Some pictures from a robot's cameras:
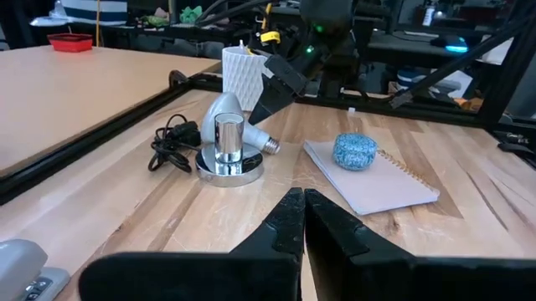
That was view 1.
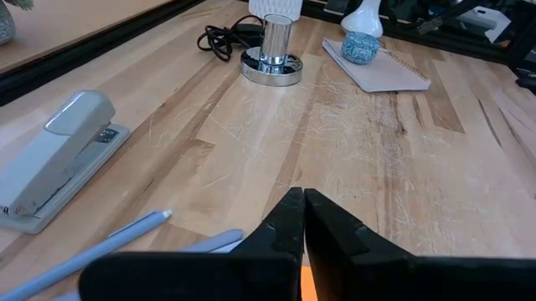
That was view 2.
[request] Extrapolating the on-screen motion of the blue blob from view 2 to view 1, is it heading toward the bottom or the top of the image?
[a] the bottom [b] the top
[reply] a
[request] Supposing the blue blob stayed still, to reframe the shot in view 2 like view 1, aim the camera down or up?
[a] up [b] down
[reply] a
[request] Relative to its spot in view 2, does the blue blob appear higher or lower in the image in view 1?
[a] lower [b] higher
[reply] a
